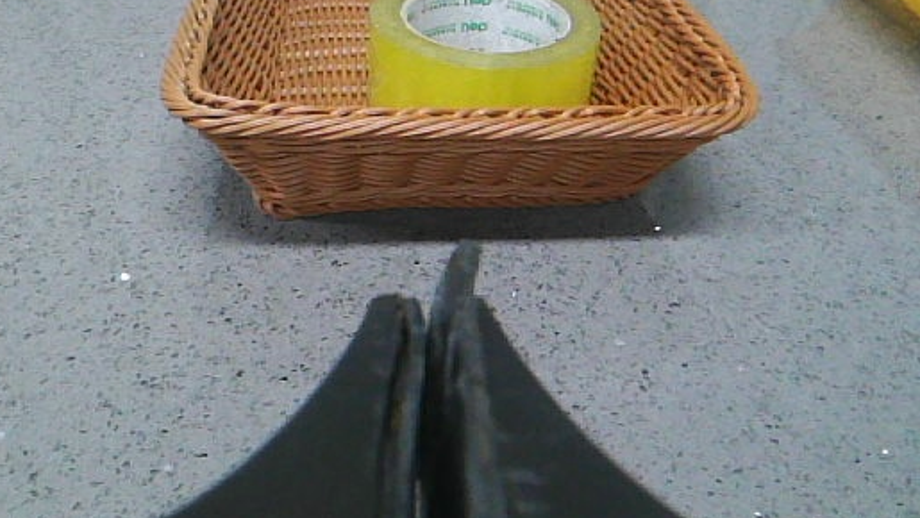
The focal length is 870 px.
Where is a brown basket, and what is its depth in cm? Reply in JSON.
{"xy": [267, 70], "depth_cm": 46.0}
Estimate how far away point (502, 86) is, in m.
0.372
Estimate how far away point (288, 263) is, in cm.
35.7
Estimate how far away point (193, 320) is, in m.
0.327
